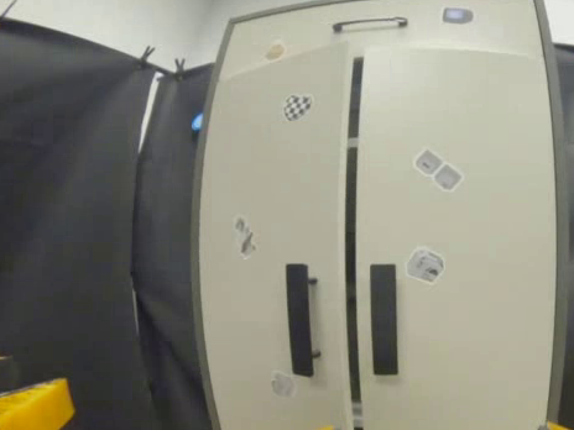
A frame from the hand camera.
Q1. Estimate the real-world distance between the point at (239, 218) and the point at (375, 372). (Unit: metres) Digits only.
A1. 0.285

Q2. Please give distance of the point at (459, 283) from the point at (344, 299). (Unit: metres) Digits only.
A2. 0.133

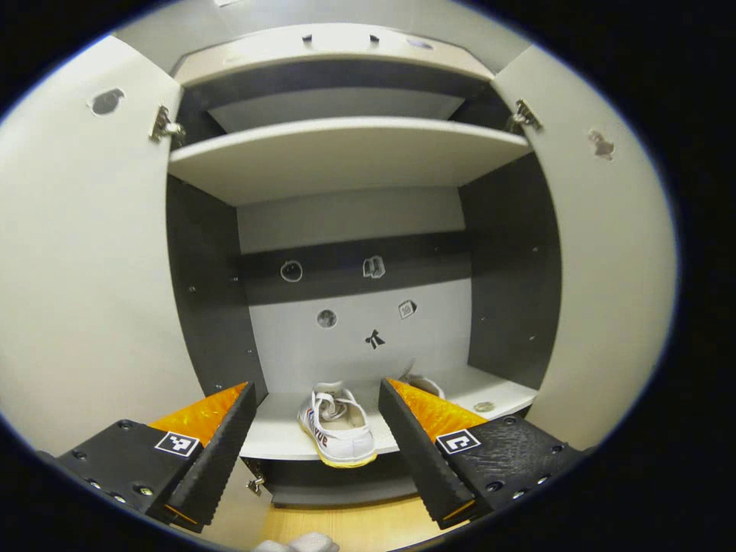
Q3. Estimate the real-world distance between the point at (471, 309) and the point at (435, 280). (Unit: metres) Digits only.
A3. 0.122

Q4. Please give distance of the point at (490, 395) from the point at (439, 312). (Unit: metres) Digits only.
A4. 0.223

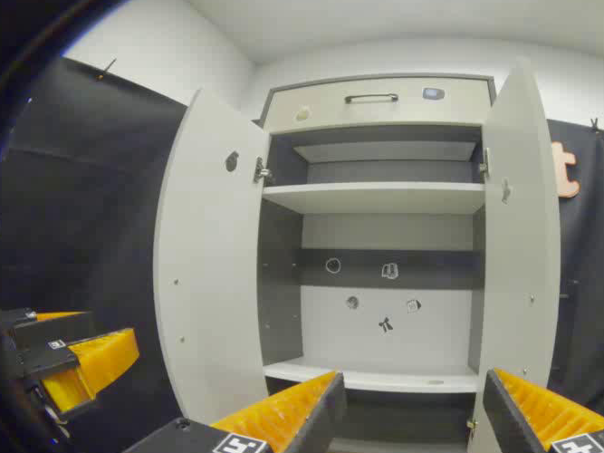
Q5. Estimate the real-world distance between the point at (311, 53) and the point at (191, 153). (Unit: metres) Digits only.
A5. 1.765

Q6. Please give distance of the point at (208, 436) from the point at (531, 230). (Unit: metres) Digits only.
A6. 0.333

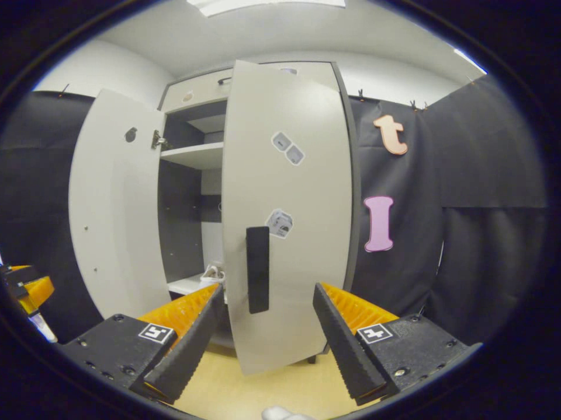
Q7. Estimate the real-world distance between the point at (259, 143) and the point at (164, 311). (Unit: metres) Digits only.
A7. 0.255

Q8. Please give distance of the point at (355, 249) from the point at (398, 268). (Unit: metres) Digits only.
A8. 0.686

